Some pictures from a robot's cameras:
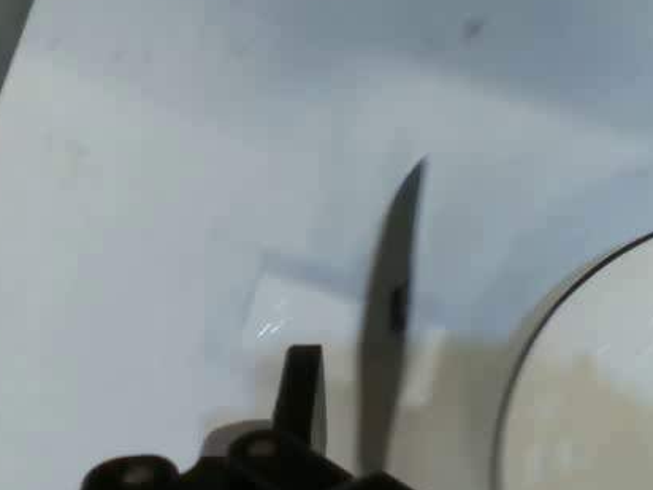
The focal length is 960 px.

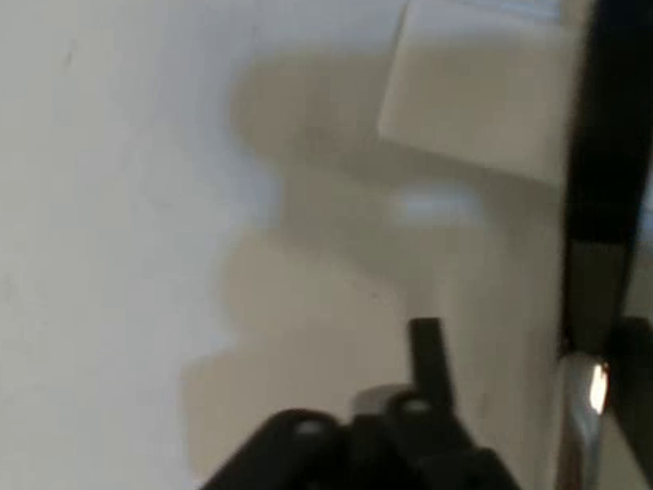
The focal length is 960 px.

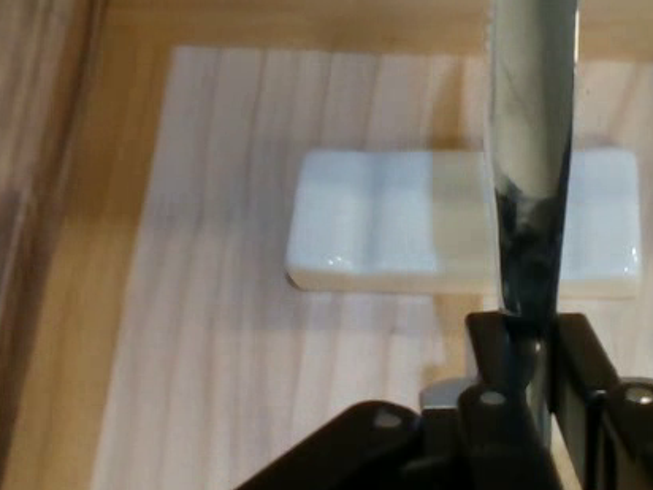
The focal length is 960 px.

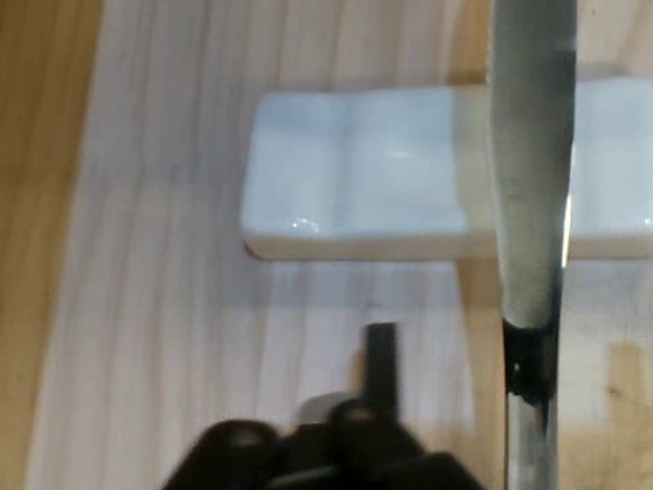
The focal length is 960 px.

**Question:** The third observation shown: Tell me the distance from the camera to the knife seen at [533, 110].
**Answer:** 16.2 cm

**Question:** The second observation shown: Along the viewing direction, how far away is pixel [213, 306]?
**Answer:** 23.5 cm

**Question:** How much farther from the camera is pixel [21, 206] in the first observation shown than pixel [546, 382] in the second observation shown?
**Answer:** 18.5 cm

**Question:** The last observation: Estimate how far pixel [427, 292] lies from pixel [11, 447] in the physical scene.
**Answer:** 11.9 cm

